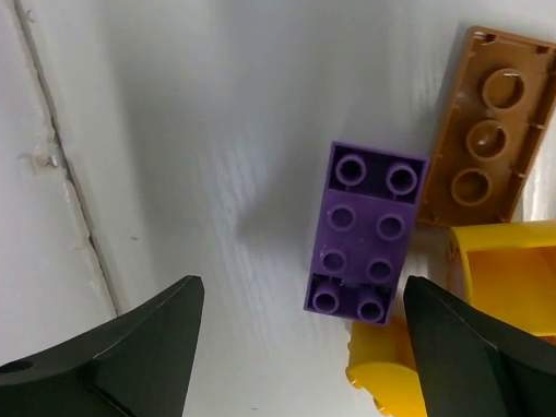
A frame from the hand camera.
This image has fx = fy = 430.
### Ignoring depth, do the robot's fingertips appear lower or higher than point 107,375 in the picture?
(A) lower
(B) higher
(B) higher

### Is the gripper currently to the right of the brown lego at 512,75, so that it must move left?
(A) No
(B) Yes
(A) No

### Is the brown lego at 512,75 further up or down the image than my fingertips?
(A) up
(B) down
(A) up

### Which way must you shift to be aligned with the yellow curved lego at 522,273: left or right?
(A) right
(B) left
(A) right

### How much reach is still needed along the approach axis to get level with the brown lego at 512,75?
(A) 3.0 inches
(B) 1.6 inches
(B) 1.6 inches

